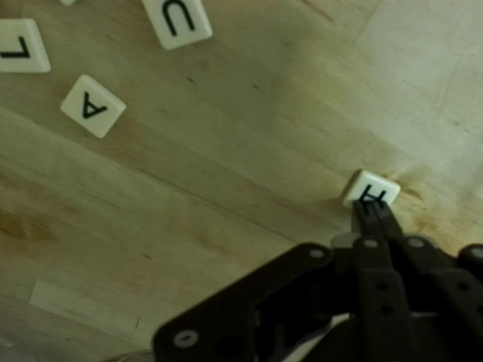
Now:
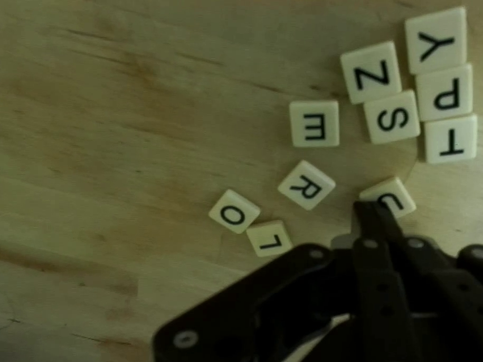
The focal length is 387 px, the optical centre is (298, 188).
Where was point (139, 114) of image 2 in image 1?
out of view
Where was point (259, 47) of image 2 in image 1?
out of view
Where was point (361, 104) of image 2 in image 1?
out of view
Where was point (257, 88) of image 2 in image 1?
out of view
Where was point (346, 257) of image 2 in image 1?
on the gripper
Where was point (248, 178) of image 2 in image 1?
out of view
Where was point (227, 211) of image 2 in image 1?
out of view
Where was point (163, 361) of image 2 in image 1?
on the gripper
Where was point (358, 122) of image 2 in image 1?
out of view
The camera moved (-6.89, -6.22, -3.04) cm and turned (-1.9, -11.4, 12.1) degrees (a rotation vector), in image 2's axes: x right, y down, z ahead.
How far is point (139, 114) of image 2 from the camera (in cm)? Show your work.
Match in image 1: out of view, so can't triangulate
Estimated depth ≈ 16.1 cm
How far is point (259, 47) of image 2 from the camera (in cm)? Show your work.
Match in image 1: out of view, so can't triangulate
Estimated depth ≈ 14.1 cm
